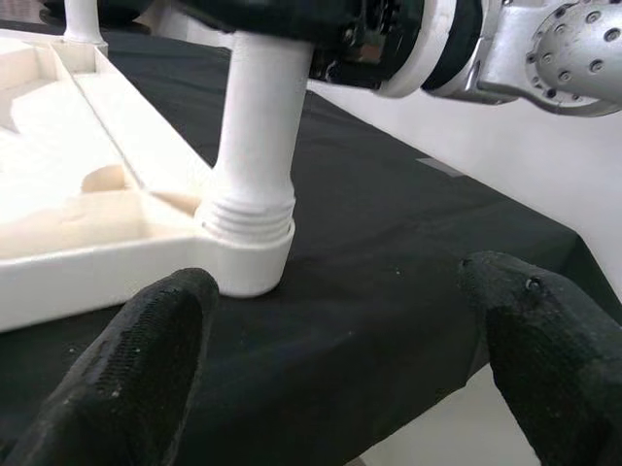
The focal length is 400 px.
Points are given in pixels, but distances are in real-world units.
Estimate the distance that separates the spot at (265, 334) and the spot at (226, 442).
5.2cm.

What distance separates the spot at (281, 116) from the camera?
18.5cm.

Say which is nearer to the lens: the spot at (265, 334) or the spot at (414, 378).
The spot at (265, 334).

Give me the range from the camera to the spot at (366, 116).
64.4cm.

